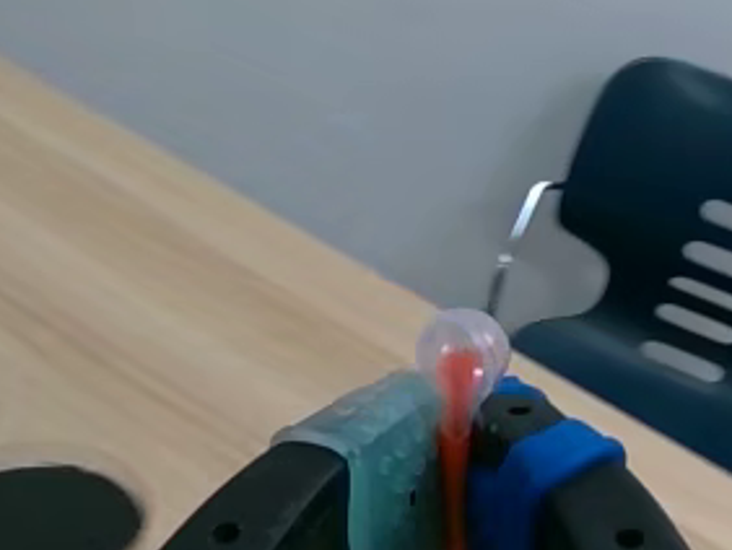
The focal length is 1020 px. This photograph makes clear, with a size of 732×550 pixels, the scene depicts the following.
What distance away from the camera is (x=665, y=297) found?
1.274 meters

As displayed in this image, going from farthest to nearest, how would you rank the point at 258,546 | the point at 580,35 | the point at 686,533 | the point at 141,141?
the point at 580,35 → the point at 141,141 → the point at 686,533 → the point at 258,546

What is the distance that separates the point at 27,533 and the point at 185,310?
0.675 ft

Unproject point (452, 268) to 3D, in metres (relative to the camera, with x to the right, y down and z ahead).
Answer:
(0.119, -0.008, 1.397)

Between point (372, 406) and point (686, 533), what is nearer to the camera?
point (372, 406)

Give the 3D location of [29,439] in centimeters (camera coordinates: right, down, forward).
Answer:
(-15.8, 8.0, 51.3)

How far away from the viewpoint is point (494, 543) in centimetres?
10.9

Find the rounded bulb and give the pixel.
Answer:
(463, 341)

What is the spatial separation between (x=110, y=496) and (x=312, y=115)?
2.826 feet

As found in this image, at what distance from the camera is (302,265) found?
719 mm

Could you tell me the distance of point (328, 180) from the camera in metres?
1.335

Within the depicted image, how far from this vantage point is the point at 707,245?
1.208 metres

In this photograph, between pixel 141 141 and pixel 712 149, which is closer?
pixel 141 141

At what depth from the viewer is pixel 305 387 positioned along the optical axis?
0.598 m

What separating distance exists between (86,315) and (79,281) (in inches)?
1.37

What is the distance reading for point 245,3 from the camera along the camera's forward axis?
123.3 centimetres

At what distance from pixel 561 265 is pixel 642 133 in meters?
0.260

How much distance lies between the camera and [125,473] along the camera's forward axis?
506 mm
